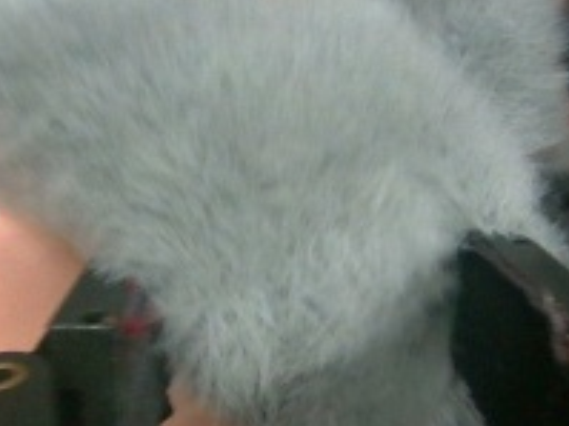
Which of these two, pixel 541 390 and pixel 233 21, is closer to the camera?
pixel 541 390

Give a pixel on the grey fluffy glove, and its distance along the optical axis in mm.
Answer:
(224,164), 85 mm

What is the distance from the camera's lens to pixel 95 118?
0.084 metres

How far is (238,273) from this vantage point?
0.082 m

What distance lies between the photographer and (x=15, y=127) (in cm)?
8.5

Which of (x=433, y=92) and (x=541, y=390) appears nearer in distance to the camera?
(x=541, y=390)

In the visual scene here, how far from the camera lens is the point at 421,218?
89 mm

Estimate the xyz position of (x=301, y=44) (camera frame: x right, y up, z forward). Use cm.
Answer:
(0.2, 2.4, 9.2)

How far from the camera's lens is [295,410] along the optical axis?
8.3 cm

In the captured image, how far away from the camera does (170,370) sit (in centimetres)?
7.9

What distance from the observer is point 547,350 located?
66 mm

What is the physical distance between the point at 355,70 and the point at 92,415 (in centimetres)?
6.0

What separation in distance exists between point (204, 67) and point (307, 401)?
4.8 centimetres

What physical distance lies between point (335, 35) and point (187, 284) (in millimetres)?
43

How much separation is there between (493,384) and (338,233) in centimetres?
2.8

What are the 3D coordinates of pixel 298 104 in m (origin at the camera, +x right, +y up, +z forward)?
(0.002, 0.015, 0.089)

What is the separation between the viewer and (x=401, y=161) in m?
0.091
